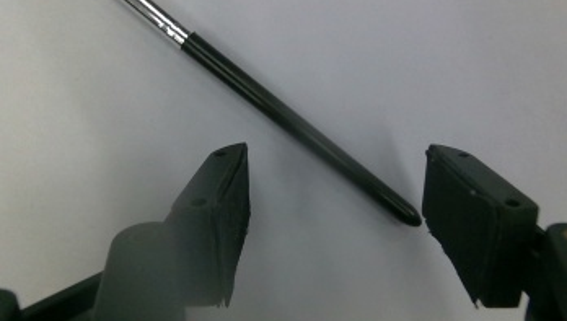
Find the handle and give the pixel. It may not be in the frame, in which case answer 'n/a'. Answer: (287, 116)
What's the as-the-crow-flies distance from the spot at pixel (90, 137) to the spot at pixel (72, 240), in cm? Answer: 3.8 cm
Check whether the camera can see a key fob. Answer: no
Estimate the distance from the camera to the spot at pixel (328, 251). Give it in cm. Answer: 13.1 cm
